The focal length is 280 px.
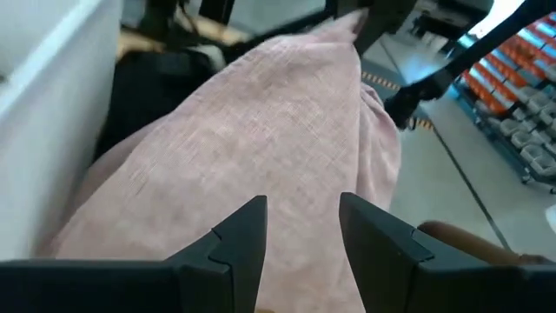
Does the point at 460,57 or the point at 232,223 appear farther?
the point at 460,57

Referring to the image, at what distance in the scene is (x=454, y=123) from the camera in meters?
2.87

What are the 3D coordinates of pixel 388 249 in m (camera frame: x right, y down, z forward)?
(0.027, 0.022, 0.069)

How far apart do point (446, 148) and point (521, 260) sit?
1813mm

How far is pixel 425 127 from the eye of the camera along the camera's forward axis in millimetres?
2515

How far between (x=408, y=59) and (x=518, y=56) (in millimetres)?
1014

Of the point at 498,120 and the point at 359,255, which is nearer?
the point at 359,255

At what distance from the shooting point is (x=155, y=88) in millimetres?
399

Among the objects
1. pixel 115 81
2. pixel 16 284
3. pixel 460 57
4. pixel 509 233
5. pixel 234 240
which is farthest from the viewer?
pixel 509 233

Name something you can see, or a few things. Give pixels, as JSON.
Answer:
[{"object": "cloth", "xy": [261, 148]}]

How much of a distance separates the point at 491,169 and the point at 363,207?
305.0 cm

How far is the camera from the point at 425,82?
64.4 cm

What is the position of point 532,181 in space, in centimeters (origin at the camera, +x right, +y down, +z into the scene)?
(225.9, 19.5, 248.6)

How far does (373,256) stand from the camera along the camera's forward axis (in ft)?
0.25

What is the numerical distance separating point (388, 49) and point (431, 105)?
842 millimetres

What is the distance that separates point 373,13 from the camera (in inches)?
9.38

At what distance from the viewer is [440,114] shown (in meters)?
2.87

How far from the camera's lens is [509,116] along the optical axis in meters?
2.74
